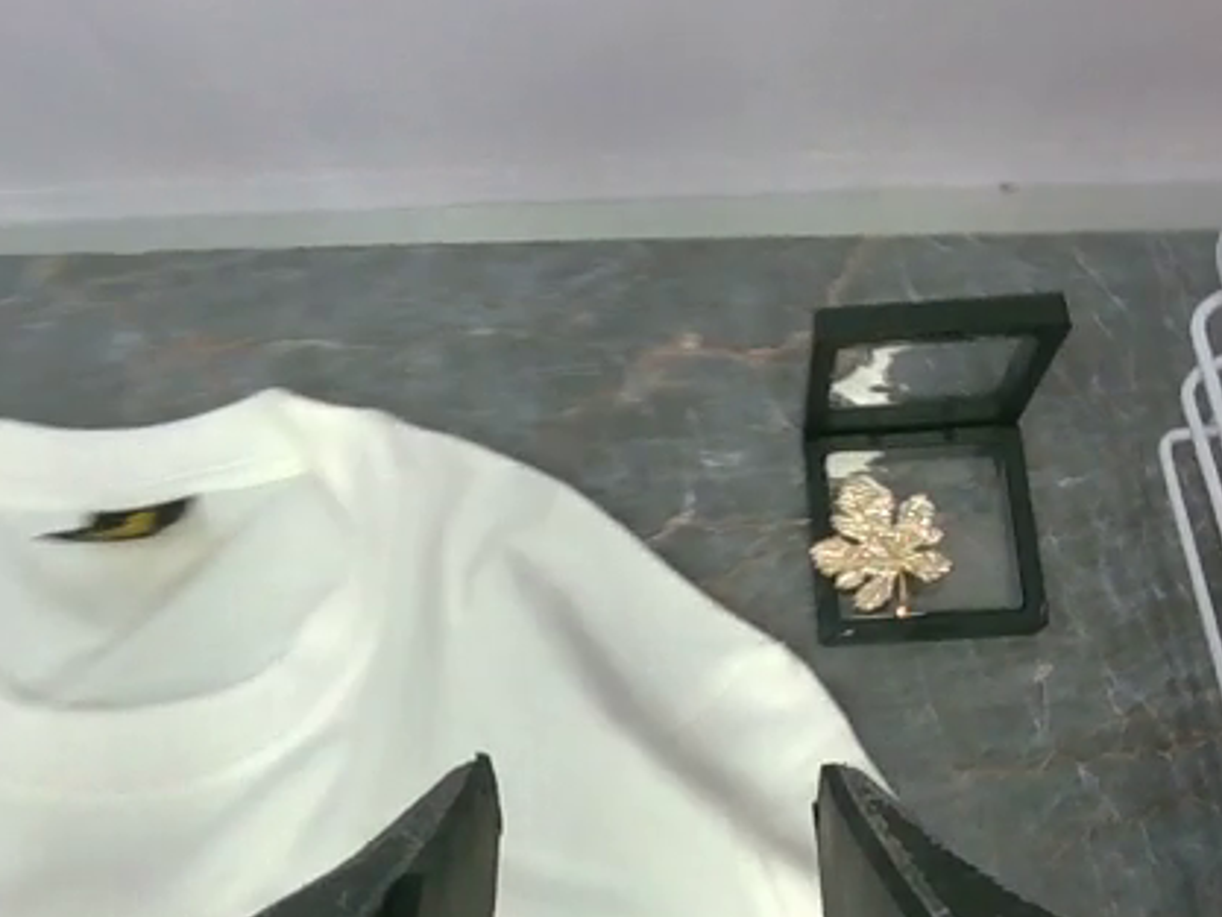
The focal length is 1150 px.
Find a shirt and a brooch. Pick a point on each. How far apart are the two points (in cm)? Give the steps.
Shirt: at (180, 777), depth: about 35.7 cm
Brooch: at (883, 543), depth: about 36.2 cm
Gap across the image: about 23.2 cm
Depth gap = 36.2 - 35.7 = 0.5 cm
Straight-line distance = sqrt(gap across the image^2 + depth gap^2) = sqrt(23.2^2 + 0.5^2) = 23.2 cm
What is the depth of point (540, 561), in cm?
36.4
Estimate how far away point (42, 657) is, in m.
0.372
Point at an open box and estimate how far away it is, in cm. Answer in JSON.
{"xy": [936, 373], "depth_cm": 33.5}
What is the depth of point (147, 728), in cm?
36.1
